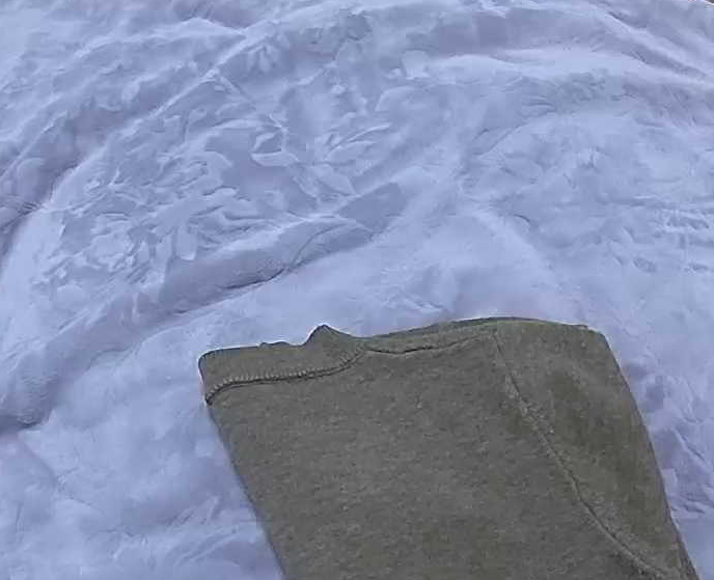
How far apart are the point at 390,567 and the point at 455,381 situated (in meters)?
0.121

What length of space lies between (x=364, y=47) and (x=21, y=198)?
0.317 metres

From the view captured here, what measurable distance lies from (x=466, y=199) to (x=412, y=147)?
0.061m

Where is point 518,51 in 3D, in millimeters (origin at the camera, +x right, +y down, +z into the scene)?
(149, -223, 550)

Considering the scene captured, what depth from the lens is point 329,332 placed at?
0.407 m

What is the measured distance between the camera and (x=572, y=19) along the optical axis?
57.2cm

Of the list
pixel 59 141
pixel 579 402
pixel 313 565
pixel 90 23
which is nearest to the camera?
pixel 313 565

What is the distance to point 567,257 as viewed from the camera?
44.3 cm

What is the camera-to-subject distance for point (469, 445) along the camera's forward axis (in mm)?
367

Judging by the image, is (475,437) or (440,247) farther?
(440,247)

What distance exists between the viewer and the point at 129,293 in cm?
41.9

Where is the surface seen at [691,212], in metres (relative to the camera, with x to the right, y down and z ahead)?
(0.272, -0.076, 0.473)

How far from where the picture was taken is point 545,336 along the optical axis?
407mm

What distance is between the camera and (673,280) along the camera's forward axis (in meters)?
0.437

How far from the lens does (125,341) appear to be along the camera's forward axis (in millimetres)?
400

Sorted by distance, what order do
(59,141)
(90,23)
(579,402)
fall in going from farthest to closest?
(90,23)
(59,141)
(579,402)

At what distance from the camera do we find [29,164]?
492 millimetres

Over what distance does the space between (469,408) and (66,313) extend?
27.6 cm

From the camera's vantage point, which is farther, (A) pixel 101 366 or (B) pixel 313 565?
(A) pixel 101 366

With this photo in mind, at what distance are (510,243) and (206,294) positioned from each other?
0.213 metres

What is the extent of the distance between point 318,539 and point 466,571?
0.280ft

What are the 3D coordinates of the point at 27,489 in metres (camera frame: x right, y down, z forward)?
(-0.205, 0.118, 0.348)
